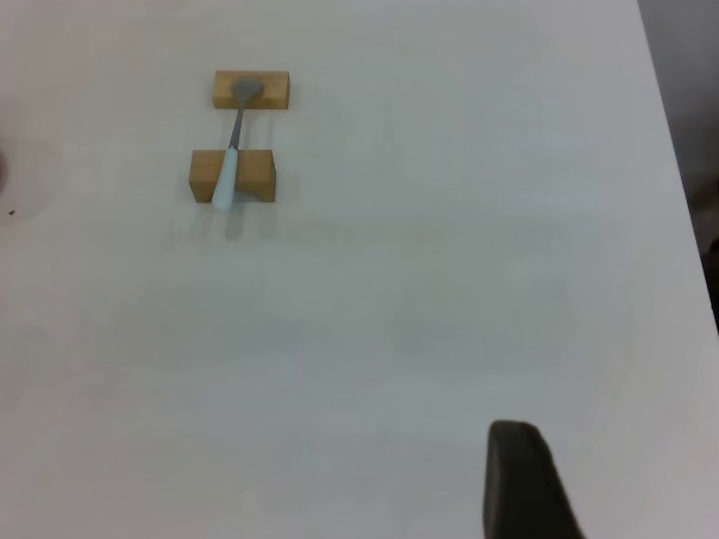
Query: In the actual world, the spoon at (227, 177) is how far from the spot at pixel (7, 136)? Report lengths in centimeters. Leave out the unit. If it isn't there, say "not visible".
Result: 20.4
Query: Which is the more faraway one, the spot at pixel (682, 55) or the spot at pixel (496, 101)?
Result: spot at pixel (682, 55)
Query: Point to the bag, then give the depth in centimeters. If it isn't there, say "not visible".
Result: not visible
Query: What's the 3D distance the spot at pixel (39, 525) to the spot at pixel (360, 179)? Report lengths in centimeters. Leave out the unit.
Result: 32.7
